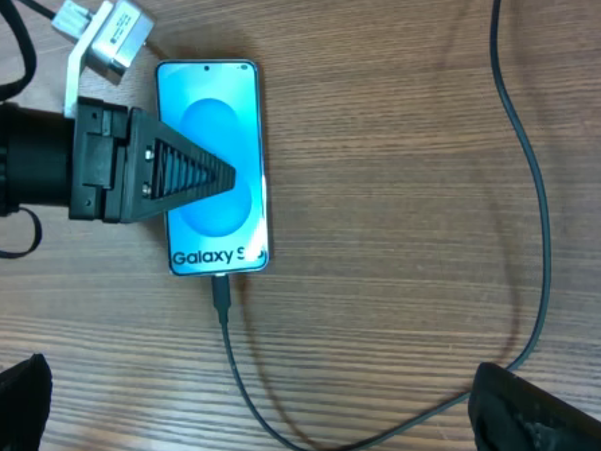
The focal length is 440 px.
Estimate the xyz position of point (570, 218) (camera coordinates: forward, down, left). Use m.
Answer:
(0.280, -0.004, -0.164)

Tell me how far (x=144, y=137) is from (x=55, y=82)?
0.541 ft

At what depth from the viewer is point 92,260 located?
13.63 inches

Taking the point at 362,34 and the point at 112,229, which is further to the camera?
the point at 112,229

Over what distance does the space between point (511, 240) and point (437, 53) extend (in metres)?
0.127

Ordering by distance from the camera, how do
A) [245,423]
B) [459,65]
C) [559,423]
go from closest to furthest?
[559,423] < [459,65] < [245,423]

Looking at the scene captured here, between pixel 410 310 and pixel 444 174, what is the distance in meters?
0.093

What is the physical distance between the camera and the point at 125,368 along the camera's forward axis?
0.349m

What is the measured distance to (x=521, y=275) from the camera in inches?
11.33

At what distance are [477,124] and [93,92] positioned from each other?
11.19 inches

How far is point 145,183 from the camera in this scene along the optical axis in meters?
0.247

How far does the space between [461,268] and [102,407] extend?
0.307 m

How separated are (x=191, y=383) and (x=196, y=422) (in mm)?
32

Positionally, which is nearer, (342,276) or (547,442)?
(547,442)

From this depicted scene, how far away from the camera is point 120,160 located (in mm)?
236

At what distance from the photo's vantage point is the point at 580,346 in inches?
11.24

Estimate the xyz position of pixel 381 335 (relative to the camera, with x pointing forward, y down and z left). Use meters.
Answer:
(0.308, 0.076, -0.055)

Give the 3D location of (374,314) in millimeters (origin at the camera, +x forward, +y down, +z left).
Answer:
(307, 61, -50)

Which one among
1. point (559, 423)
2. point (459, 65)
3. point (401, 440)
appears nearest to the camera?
point (559, 423)

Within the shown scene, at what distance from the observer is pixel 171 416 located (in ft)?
1.131

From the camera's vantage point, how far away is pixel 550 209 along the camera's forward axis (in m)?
0.282

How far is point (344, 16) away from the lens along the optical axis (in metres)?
0.293
